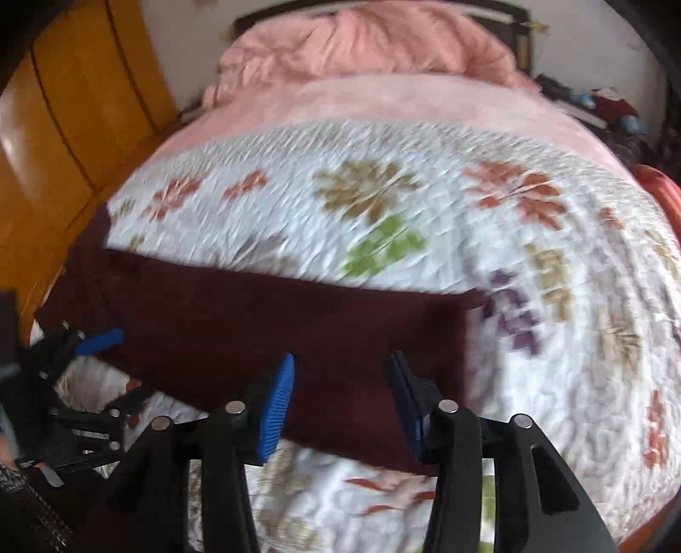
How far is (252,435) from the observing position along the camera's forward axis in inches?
2.63

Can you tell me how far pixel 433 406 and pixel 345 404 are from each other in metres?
0.105

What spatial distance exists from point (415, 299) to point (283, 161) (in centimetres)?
32.3

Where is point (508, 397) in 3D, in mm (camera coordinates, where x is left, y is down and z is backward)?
(-122, 78, -150)

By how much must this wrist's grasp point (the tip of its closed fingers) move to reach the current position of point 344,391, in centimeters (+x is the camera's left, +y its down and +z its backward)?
(-0.2, 3.5, -4.6)

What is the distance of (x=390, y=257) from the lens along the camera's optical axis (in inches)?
9.75

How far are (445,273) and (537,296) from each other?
0.312 ft

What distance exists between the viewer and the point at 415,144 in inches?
14.61

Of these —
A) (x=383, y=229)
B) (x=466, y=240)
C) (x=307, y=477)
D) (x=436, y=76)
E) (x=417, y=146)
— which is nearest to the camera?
(x=307, y=477)

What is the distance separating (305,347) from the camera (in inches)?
7.88

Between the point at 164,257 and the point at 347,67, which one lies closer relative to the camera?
the point at 164,257

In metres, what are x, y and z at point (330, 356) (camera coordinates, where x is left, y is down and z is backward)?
(0.007, 0.049, -0.192)

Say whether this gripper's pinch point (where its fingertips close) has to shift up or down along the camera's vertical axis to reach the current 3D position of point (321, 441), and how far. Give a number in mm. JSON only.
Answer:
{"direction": "down", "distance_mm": 69}

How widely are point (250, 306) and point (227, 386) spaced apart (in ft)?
0.253

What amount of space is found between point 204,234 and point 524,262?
15.26 inches

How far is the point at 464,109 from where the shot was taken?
481 millimetres

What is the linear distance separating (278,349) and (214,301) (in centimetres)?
9.6

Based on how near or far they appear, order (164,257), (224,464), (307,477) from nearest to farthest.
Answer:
(224,464)
(307,477)
(164,257)

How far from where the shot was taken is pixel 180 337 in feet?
0.742

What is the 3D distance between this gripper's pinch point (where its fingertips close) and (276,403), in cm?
4.9

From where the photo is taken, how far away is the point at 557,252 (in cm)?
21.4

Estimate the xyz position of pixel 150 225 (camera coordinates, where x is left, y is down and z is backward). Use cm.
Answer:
(34.2, -11.7, -36.8)

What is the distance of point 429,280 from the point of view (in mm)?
227

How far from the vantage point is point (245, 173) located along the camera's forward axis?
0.390 metres

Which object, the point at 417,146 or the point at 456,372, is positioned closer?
the point at 456,372

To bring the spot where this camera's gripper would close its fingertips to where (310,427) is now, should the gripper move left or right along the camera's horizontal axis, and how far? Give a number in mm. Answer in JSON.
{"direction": "left", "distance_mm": 23}

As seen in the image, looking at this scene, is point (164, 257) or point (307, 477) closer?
point (307, 477)
